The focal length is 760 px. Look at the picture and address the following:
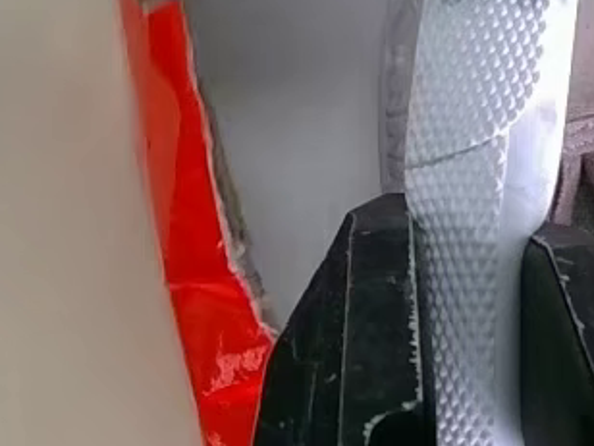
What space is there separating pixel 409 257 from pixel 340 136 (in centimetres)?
8.9

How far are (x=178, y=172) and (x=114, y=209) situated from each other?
0.075m

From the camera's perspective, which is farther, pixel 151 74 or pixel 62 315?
pixel 62 315

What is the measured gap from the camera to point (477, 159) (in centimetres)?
8.1

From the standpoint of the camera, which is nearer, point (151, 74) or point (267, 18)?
point (151, 74)

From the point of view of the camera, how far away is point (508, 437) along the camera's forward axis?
0.275 feet

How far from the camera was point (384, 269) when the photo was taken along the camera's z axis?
7.8cm

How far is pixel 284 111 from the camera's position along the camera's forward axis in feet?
0.544

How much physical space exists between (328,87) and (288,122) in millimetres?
12

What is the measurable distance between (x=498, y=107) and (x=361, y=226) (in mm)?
21

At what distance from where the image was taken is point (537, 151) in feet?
0.263

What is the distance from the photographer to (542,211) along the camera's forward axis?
0.082 meters

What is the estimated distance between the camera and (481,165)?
3.18 inches

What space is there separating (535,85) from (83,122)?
10.5cm

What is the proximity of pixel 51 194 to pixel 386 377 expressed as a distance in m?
0.110

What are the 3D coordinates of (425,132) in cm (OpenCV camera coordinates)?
(1.5, -1.0, 8.5)

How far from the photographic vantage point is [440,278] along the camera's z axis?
83mm

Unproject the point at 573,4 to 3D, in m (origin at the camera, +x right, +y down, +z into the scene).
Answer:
(0.032, -0.025, 0.084)

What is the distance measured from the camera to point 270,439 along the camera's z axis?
2.45 inches

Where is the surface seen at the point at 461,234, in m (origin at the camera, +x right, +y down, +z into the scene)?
(0.018, 0.001, 0.082)

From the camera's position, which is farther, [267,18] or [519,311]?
[267,18]
